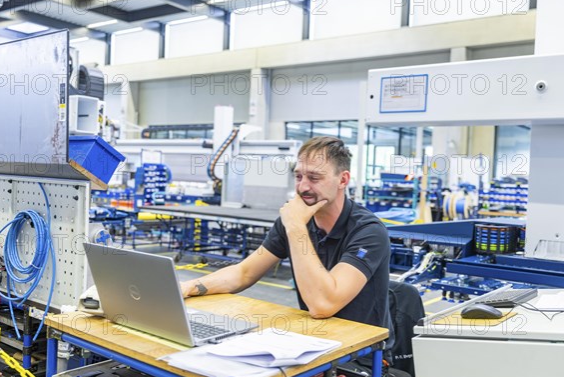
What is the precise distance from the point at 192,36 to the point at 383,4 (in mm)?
5309

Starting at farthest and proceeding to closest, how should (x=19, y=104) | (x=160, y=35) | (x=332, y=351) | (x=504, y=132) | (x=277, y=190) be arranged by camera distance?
(x=160, y=35) > (x=504, y=132) > (x=277, y=190) > (x=19, y=104) > (x=332, y=351)

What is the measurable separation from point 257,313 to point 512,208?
8540 mm

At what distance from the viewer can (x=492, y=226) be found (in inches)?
118

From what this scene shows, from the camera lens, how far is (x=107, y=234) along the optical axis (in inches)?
92.5

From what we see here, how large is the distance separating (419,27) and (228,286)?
929 cm

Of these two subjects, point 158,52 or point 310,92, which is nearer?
point 310,92

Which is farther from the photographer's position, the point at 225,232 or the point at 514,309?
the point at 225,232

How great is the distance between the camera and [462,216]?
8836 millimetres

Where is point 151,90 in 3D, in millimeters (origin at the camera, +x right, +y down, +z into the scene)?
(-3596, -2690, 14782)

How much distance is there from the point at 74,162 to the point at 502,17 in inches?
358

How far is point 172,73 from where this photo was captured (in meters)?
13.7

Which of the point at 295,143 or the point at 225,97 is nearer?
the point at 295,143

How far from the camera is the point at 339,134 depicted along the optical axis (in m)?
12.2

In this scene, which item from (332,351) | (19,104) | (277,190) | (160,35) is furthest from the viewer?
(160,35)

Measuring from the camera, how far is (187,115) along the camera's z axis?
13997 mm

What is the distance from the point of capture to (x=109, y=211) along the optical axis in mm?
7583

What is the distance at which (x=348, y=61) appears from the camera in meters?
11.3

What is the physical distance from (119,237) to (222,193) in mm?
2383

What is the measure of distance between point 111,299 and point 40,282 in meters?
1.03

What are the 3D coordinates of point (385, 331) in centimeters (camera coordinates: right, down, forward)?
(31, 43, 160)

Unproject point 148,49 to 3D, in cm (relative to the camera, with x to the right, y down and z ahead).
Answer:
(-362, -376, 1456)

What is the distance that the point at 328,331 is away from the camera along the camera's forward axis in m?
1.57
